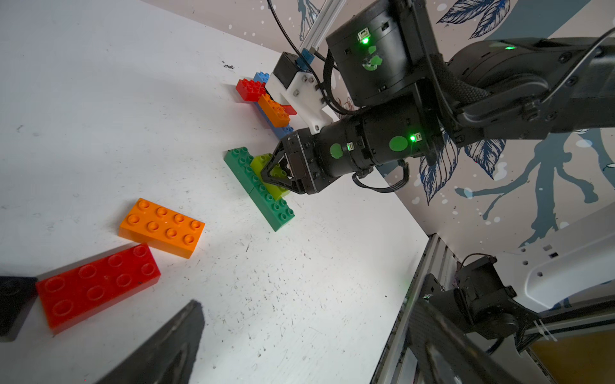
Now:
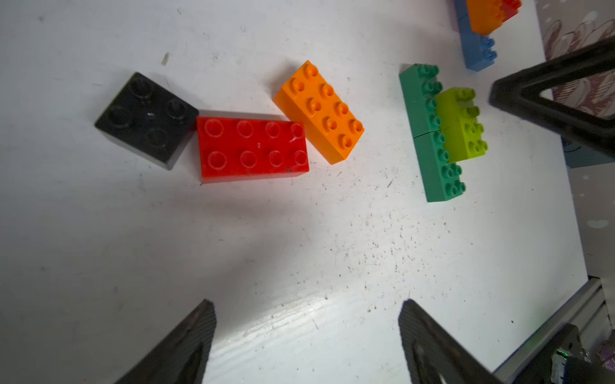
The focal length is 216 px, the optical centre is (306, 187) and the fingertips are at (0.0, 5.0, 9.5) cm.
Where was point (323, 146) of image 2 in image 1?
[175, 249]
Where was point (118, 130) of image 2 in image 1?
out of view
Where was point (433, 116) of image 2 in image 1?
[259, 185]
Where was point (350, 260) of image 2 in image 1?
[228, 323]
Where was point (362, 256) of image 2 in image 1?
[239, 315]
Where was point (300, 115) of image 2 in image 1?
[143, 237]
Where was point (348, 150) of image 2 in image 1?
[193, 244]
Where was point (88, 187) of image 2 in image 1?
out of view
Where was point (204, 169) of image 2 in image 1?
[51, 321]
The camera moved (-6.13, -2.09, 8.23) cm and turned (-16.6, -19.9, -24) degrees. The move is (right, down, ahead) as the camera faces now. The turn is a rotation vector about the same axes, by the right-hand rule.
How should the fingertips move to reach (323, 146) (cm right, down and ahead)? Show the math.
Same point in image 1: (175, 249)
Lens distortion: small
Corrected for the turn = (175, 249) rotated by (16.6, 19.9, 24) degrees = (263, 146)
Parallax in x = 263 - 323 = -60 px
Pixels from centre = 263 - 306 = -43 px
Depth = (focal length * move right - pixels from centre * move ahead) / parallax = (216 * (-6.13) - (-43) * 8.23) / (-60) = (-1324.08 - (-353.89)) / (-60) = -970.19 / (-60) = 16.2 cm
Right of the camera ≈ 1.3 cm
Down from the camera ≈ -2.8 cm
Offset = (right, down, depth) - fingertips = (1.3, -2.8, 16.2) - (0.0, 5.0, 9.5) = (1.3, -7.8, 6.7) cm
Between the fingers? no
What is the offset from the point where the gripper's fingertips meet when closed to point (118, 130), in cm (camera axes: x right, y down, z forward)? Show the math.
Same point in image 1: out of view, so can't triangulate
Depth by eye ≈ 9.7 cm
Right of the camera ≈ -8.5 cm
Down from the camera ≈ -2.4 cm
Offset = (right, down, depth) - fingertips = (-8.5, -2.4, 9.7) - (0.0, 5.0, 9.5) = (-8.5, -7.4, 0.2) cm
Between the fingers? no
